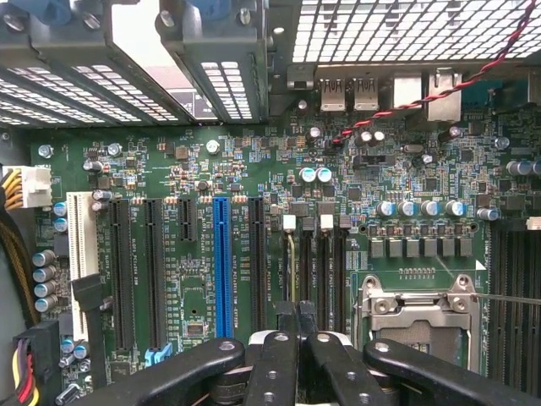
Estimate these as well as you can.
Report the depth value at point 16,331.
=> 19.5 cm
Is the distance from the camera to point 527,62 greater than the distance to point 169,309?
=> no
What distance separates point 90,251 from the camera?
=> 19.3 cm
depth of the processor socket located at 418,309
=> 19.6 cm
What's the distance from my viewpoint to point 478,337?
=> 20.0 cm
